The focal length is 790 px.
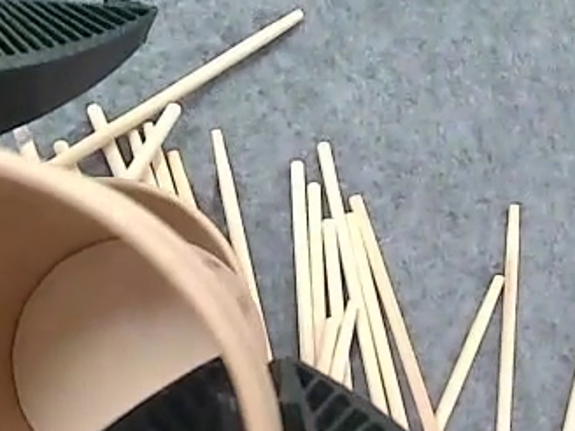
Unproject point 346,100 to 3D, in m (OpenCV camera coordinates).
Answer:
(0.025, -0.049, 0.337)

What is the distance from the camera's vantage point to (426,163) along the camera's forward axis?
0.340m

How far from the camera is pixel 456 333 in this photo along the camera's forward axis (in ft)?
1.063

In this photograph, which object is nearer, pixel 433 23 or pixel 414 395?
pixel 414 395

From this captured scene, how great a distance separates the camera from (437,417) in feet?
1.011

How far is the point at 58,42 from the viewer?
0.552 feet

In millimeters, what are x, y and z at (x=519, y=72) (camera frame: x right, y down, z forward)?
(108, -66, 367)

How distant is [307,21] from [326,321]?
0.129 meters

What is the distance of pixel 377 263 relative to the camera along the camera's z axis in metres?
0.315

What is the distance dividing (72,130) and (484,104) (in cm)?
17.9

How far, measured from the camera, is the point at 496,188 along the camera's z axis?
0.347 m

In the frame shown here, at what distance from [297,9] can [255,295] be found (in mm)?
125

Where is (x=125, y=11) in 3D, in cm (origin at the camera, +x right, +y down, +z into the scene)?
(-3.8, -4.7, 18.9)

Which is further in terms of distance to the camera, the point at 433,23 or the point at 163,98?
the point at 433,23

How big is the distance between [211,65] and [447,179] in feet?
0.366

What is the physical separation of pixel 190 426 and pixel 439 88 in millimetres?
269

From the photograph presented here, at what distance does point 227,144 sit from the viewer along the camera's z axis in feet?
1.037

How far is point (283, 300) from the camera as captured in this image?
1.003 feet

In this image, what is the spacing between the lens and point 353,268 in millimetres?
312
